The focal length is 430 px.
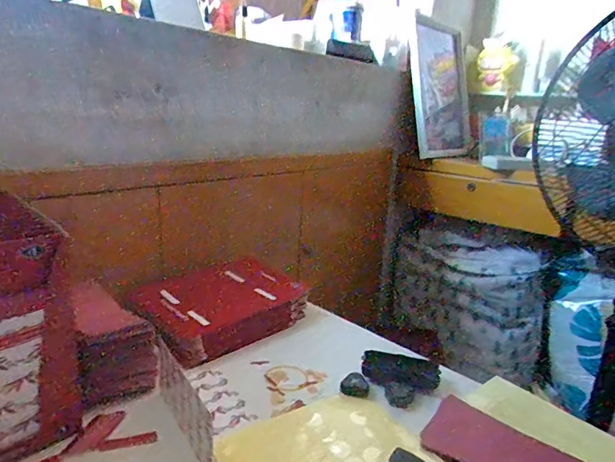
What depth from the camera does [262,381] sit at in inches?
23.77

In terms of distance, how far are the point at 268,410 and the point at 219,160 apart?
0.502m

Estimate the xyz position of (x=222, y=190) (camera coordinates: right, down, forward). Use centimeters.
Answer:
(-17.1, -8.1, 85.5)

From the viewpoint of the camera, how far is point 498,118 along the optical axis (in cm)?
148.2

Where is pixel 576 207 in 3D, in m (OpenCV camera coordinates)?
(0.535, -0.048, 0.846)

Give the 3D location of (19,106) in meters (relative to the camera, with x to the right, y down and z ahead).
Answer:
(-0.433, -0.187, 0.639)

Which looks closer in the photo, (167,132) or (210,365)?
(210,365)

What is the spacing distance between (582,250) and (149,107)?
1.144 m

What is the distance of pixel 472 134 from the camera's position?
5.109ft

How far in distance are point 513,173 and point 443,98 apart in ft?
1.850

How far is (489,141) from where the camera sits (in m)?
1.488

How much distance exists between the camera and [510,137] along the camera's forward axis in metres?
1.433

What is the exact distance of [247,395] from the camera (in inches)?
22.40

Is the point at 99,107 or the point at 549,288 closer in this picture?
the point at 99,107

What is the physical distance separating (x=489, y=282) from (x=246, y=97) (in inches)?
37.54

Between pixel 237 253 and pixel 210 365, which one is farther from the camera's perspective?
pixel 237 253

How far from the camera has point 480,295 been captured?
1387 mm

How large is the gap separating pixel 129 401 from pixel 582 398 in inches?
53.07

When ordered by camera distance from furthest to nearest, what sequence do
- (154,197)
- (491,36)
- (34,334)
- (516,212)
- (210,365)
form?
(491,36) → (516,212) → (154,197) → (210,365) → (34,334)

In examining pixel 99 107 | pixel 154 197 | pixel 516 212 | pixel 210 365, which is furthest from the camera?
pixel 516 212

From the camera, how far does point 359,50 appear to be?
1.177 meters

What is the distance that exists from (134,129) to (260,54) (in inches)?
13.16

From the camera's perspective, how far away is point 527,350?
139.5 cm
